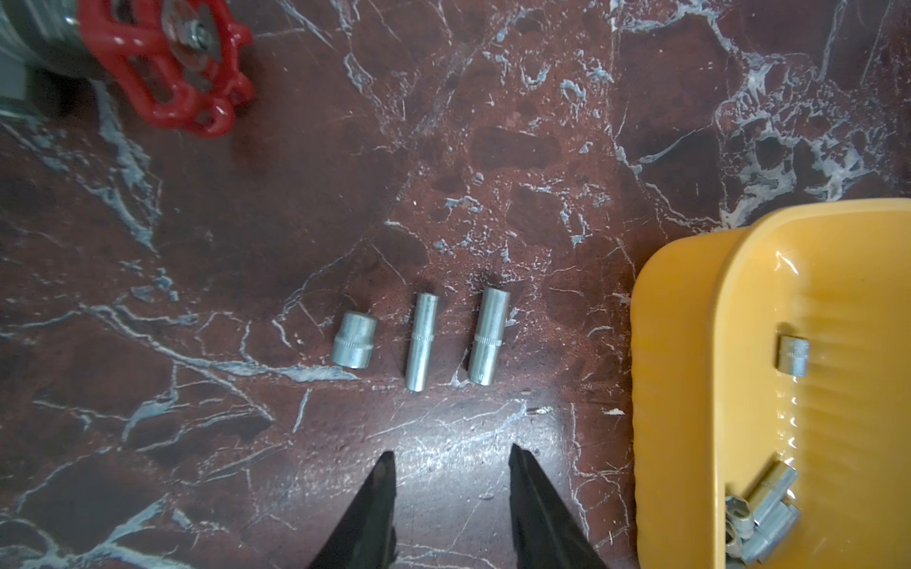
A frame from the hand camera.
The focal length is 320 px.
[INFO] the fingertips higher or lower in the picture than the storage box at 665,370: lower
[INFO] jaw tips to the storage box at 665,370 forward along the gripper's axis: 0.065 meters
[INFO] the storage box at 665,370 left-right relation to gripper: right
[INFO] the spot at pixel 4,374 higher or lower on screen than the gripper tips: higher
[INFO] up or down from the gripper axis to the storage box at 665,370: down
